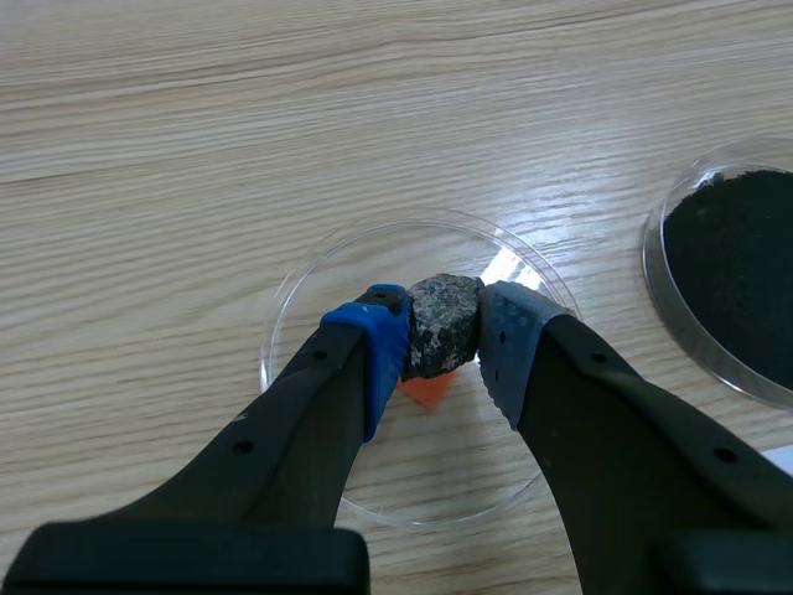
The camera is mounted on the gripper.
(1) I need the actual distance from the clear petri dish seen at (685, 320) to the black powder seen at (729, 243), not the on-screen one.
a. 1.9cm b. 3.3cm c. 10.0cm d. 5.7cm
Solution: b
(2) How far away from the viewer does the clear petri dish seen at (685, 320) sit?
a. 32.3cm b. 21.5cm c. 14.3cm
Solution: c
